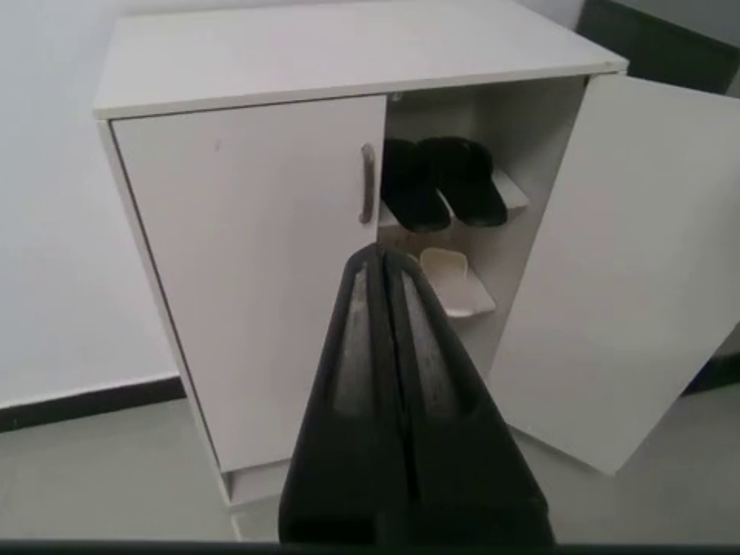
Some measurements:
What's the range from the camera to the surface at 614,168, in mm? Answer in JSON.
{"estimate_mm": 614}
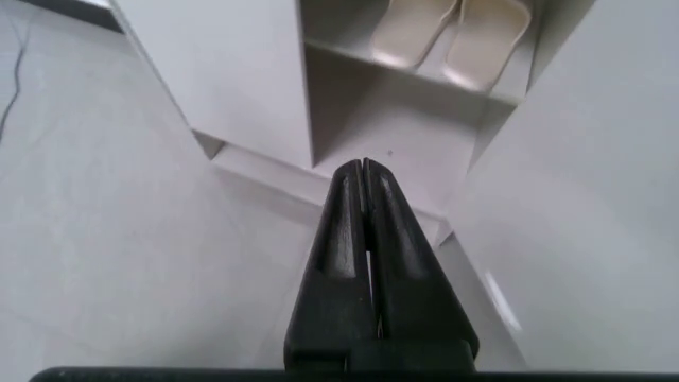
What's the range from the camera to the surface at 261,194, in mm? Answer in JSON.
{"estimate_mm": 827}
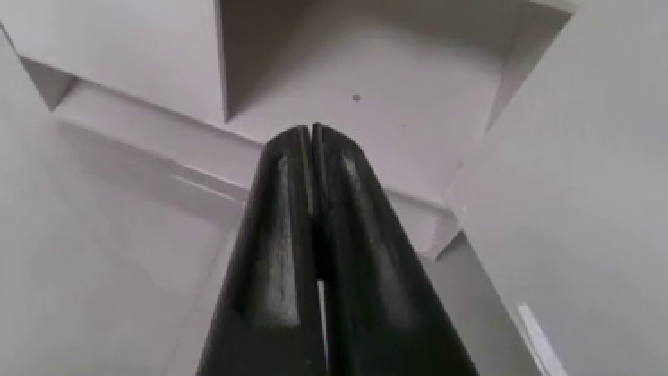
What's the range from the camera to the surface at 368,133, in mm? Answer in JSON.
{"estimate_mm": 709}
